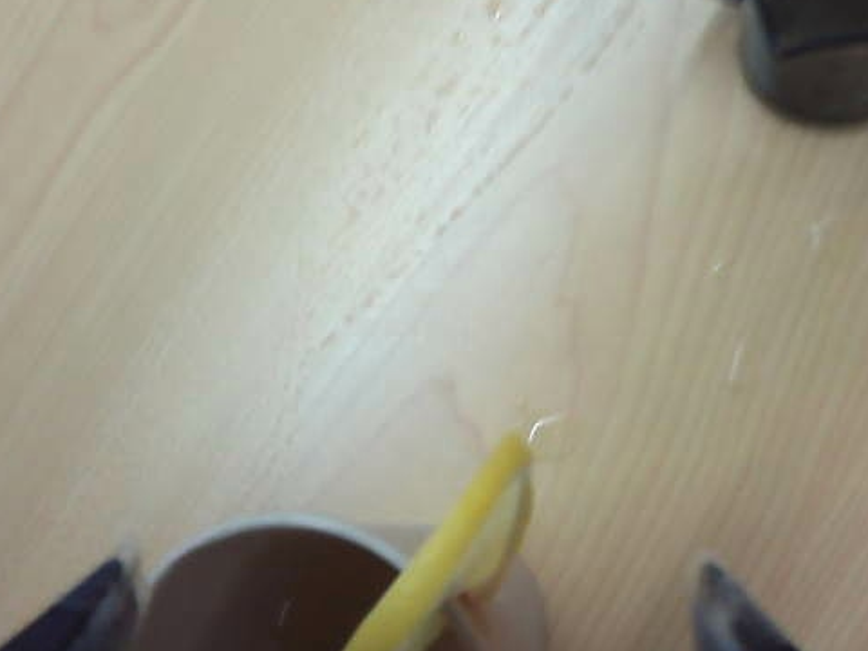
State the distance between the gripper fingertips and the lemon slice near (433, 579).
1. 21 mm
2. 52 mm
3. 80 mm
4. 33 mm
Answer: 1.
